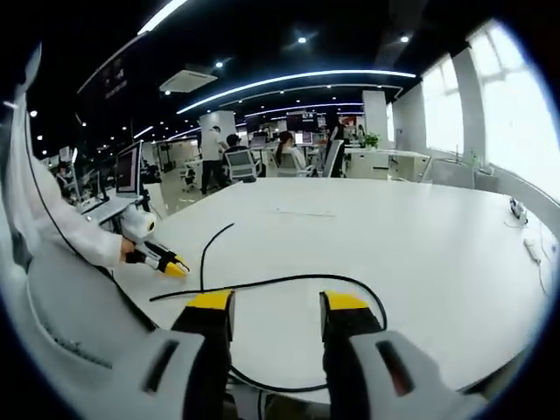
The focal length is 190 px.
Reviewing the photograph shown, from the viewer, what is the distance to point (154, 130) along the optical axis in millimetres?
4716

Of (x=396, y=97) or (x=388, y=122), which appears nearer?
(x=396, y=97)

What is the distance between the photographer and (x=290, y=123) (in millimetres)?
3274

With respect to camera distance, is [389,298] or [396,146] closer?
[389,298]

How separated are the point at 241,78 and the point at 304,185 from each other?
12.625 ft

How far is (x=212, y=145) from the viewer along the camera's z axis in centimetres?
349.8

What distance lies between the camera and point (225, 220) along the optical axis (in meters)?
0.69

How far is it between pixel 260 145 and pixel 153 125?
4.02 m

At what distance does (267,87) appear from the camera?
4446 mm

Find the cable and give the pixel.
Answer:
[290, 278]

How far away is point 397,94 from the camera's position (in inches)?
158.47

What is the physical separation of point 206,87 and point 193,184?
2498 mm

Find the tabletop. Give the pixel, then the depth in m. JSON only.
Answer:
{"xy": [393, 236], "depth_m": 0.465}

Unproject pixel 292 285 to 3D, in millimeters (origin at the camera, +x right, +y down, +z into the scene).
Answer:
(25, 156, 352)

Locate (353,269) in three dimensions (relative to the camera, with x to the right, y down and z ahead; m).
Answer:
(0.162, 0.134, 0.373)

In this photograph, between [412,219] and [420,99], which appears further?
[420,99]

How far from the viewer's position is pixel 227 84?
3592mm

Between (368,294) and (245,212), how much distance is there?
577 millimetres

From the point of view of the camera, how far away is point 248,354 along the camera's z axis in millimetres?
210
